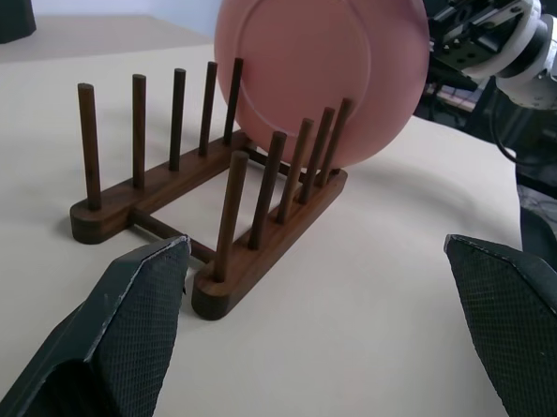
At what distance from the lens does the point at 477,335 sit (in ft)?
0.281

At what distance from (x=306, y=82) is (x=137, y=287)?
0.265 m

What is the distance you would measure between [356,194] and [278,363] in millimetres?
214

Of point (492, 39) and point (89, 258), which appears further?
point (492, 39)

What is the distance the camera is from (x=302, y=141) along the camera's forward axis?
0.766ft

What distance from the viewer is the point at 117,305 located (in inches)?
2.53

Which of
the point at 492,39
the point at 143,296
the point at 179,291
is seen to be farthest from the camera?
the point at 492,39

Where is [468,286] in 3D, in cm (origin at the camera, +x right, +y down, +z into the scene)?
(4.7, 1.9, 9.0)

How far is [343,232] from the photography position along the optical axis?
30.7 cm

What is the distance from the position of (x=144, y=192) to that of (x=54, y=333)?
0.214 meters

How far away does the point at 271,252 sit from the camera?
0.789 feet

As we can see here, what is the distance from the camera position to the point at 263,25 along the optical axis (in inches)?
11.79

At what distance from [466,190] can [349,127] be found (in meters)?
0.222

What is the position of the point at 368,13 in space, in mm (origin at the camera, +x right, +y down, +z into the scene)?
(62, -135, 257)

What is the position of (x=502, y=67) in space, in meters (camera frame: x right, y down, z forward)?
(0.181, -0.115, 0.299)

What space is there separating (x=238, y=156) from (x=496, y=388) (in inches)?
5.02

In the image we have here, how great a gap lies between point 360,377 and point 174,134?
205mm

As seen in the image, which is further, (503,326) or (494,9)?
(494,9)

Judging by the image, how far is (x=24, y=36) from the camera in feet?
1.746

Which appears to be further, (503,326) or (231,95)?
(231,95)

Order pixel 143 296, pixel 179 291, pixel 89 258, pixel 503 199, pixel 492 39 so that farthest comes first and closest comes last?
pixel 503 199 → pixel 492 39 → pixel 89 258 → pixel 179 291 → pixel 143 296

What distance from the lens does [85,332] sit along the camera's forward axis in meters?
0.060

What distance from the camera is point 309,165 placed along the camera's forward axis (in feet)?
0.934
